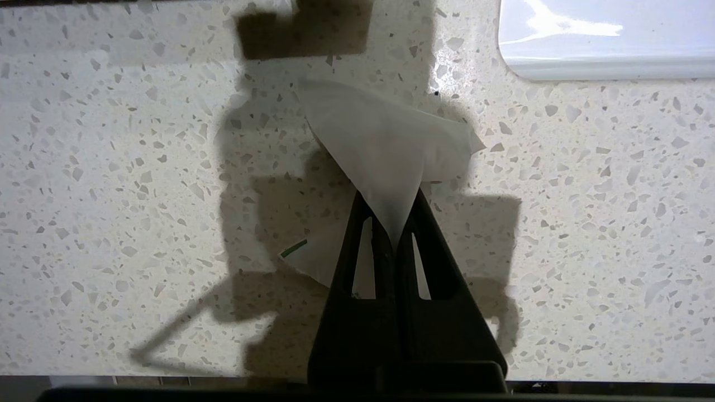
> So how far away from us is the worktop at [111, 167] in this picture?
A) 24 centimetres
B) 14 centimetres
B)
> Which of point [640, 40] and point [123, 213] is the camera farther from?
A) point [640, 40]
B) point [123, 213]
B)
> How much distance separates the camera from point [486, 34]?
A) 40 centimetres
B) 6 centimetres
C) 22 centimetres
D) 12 centimetres
D)
> Measure the straight-line distance from point [486, 34] to the worktop at [111, 167].
A) 14 centimetres
B) 9 centimetres
A)
> Not the pixel distance, the real one: how far is point [505, 110] from point [640, 40]?
A) 3 centimetres
B) 1 centimetre
C) 8 centimetres
D) 5 centimetres
D)
> Estimate the camera's range to point [18, 262].
A) 15 centimetres
B) 24 centimetres
A)
